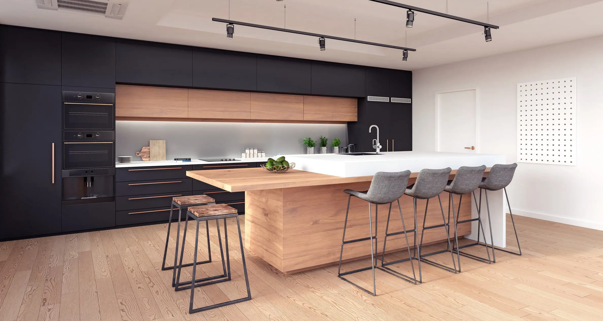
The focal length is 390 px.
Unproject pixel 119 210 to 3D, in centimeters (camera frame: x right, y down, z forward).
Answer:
(-238, 65, 511)

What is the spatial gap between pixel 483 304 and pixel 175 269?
2.37 meters

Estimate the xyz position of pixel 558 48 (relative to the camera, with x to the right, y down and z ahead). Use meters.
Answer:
(3.61, -1.57, 5.48)

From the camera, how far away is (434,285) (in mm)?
3203

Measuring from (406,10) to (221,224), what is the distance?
11.8ft

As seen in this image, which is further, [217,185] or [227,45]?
[227,45]

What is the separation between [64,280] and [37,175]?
197cm

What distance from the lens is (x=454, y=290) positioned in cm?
310

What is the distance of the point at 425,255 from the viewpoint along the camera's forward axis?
3.95 m

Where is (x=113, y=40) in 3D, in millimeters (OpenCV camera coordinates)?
(-2409, -1535, 5000)

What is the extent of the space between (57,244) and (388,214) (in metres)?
3.68

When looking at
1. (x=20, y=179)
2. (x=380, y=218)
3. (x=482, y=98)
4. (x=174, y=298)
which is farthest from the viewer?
(x=482, y=98)

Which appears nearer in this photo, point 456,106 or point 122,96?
point 122,96

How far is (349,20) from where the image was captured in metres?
5.07

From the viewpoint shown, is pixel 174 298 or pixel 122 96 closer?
pixel 174 298

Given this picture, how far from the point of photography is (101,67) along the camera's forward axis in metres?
4.94

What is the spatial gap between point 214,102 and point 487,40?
374cm

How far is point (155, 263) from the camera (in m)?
3.74

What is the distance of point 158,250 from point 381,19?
3.89 metres

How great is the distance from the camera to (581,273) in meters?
3.48

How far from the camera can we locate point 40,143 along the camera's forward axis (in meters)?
4.65

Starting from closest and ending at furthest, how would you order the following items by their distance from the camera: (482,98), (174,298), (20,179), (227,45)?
(174,298) → (20,179) → (227,45) → (482,98)

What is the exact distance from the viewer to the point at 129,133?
5.74 metres
